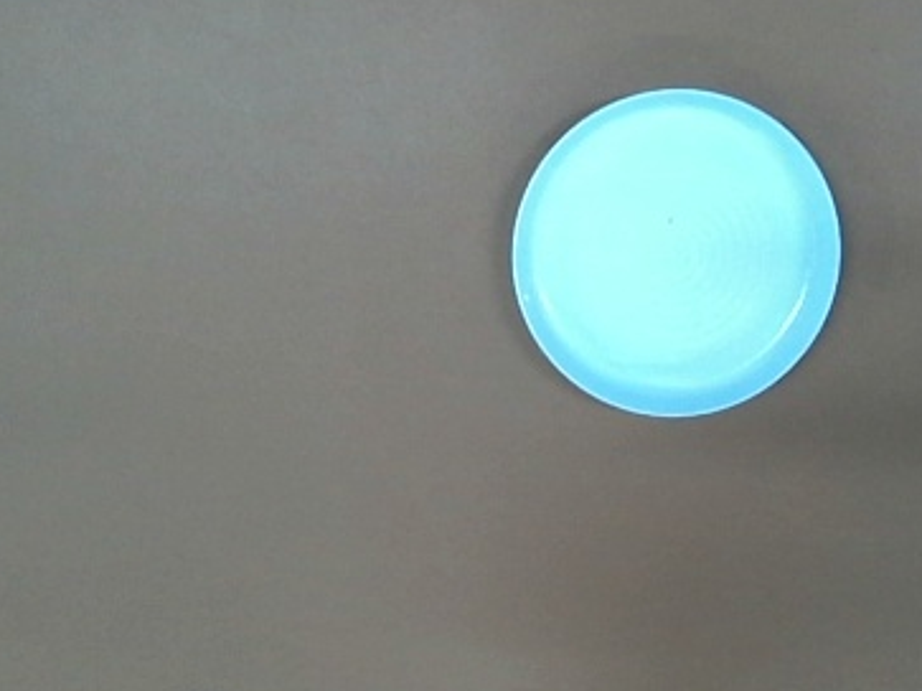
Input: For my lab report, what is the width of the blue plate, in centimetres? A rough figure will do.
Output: 18
